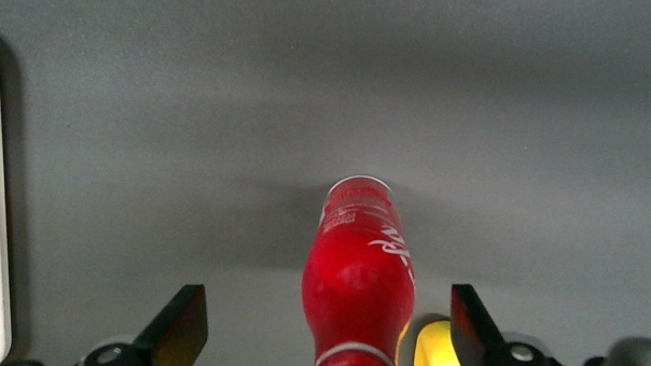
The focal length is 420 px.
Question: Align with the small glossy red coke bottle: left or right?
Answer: Right.

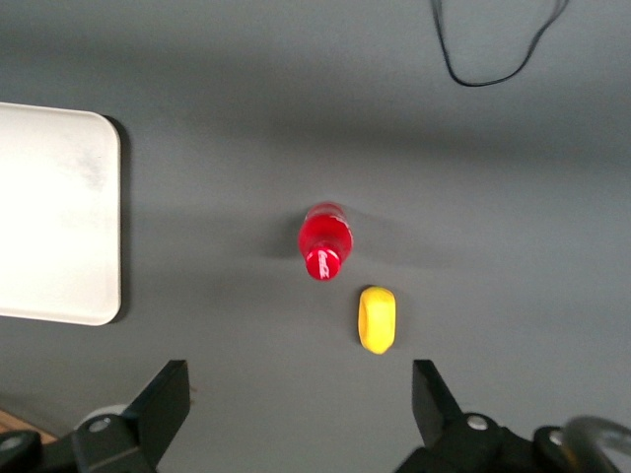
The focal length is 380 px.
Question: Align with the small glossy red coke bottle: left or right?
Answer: Right.

